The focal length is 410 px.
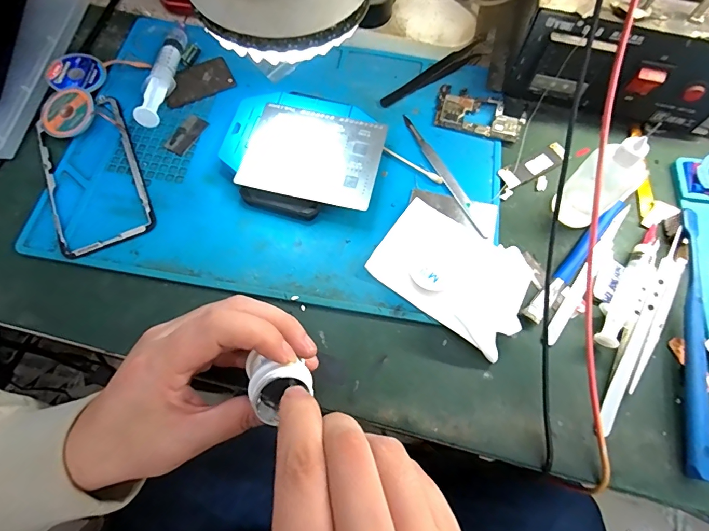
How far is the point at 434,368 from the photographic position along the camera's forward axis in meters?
0.276

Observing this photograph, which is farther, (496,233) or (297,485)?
(496,233)

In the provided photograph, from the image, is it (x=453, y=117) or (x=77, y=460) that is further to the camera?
(x=453, y=117)

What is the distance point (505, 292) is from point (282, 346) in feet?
0.551

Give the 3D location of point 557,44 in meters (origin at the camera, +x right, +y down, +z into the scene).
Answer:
(0.151, -0.165, 0.302)

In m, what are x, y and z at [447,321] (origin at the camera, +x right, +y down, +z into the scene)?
(0.065, 0.039, 0.282)

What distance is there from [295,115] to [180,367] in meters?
0.215

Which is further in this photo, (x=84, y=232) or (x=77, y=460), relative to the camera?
(x=84, y=232)

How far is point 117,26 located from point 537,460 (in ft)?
1.675

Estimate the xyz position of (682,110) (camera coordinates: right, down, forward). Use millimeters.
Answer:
(265, -126, 328)

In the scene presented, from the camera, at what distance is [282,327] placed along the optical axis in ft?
0.746

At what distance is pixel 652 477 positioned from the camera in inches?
9.90

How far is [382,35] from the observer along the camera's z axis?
0.371 m

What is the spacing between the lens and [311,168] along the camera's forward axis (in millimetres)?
305

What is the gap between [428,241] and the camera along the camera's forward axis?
0.995 ft

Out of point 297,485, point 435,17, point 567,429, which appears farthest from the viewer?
point 435,17

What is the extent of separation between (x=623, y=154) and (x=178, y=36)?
37.0cm

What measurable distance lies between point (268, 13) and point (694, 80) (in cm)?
32.3

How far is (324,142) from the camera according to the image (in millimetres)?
314

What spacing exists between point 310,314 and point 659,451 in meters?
0.242

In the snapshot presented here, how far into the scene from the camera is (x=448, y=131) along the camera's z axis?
1.142 feet

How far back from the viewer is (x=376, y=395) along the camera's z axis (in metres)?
0.266

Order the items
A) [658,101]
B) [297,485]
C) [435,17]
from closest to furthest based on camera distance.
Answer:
[297,485] < [658,101] < [435,17]
